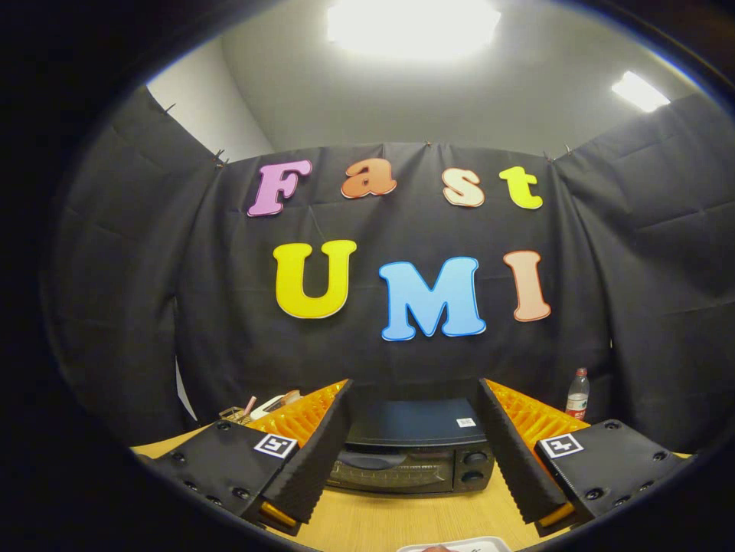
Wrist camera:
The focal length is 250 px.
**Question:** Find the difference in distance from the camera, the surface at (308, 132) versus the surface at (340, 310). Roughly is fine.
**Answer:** 58 inches more distance.

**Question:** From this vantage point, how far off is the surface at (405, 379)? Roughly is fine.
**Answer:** It's roughly 30 inches from the lens.

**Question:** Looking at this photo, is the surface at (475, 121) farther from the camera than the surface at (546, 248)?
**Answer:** Yes

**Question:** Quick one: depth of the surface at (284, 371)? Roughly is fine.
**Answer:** It's roughly 32 inches from the lens.

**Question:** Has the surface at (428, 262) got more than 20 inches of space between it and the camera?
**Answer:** Yes

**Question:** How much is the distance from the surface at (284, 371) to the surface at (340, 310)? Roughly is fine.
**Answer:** It comes to 13 inches.

